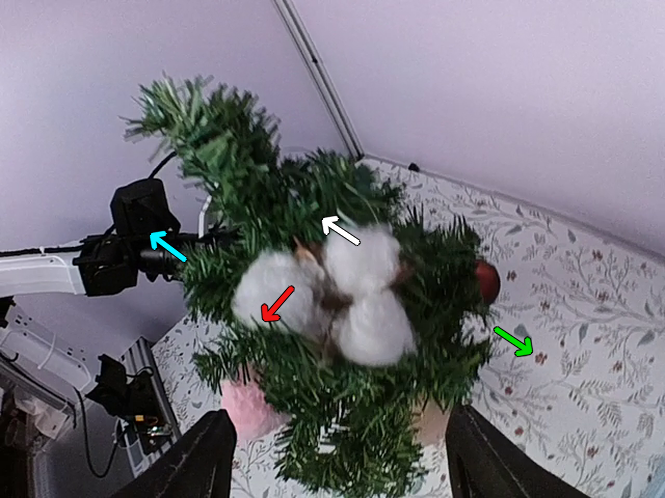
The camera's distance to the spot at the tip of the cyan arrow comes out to 39 cm.
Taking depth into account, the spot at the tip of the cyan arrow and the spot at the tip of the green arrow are 50 cm apart.
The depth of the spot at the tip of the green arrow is 40 cm.
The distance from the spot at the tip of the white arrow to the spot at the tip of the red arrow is 5 cm.
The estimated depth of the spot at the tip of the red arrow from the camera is 15 cm.
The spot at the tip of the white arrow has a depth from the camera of 16 cm.
